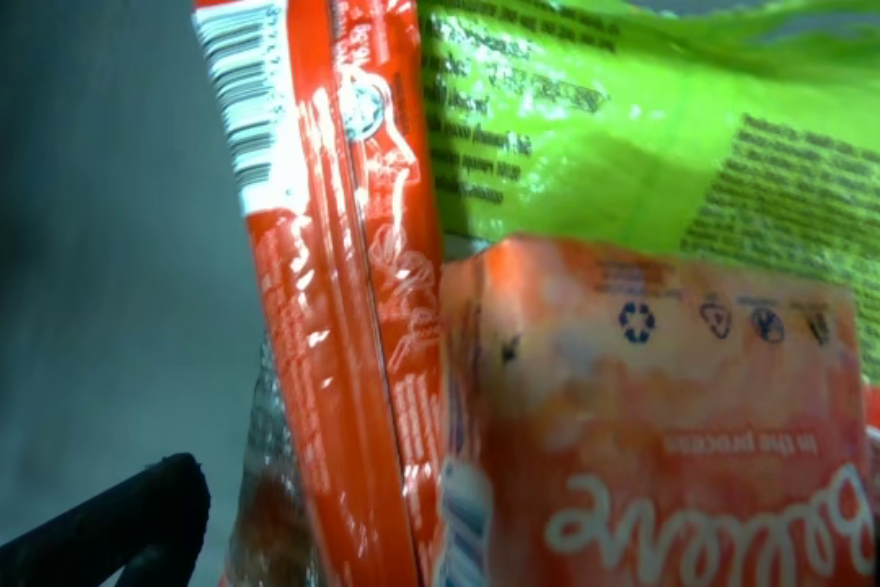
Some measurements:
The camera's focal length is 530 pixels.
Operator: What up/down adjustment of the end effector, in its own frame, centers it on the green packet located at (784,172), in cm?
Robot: Shift 5.1cm up.
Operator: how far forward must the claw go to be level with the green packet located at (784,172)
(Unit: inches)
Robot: 0.9in more.
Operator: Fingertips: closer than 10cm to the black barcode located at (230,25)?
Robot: Yes
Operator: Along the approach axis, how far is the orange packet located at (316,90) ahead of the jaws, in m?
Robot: The orange packet located at (316,90) is 0.010m ahead.
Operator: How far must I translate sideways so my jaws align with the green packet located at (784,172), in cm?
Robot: Around 5.7cm to the right.
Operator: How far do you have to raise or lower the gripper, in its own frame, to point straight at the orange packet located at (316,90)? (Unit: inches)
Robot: Go 2.6in up.
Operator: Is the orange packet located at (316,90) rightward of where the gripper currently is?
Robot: No
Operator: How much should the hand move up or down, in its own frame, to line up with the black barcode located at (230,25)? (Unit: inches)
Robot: It's 2.9in up in the gripper's frame.
